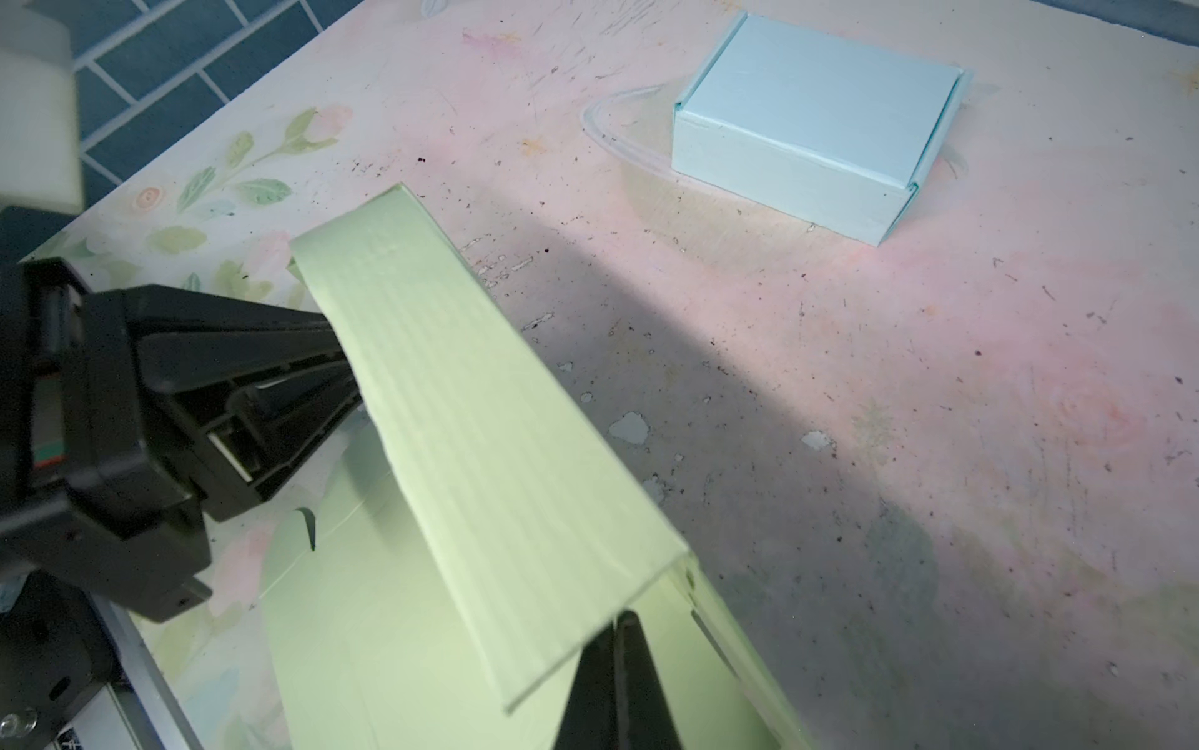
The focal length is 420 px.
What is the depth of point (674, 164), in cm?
30.8
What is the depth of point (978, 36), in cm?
33.2
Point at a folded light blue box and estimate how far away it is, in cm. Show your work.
Location: (817, 124)
Endpoints: (697, 75), (933, 163)
Size in the image = √((933 - 697)² + (163 - 75)²) = 252 px
Real size ≈ 15.2 cm
Distance from the camera = focal length · real size / size in the image = 420 · 15.2 / 252 = 25.3 cm
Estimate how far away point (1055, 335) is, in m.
0.240
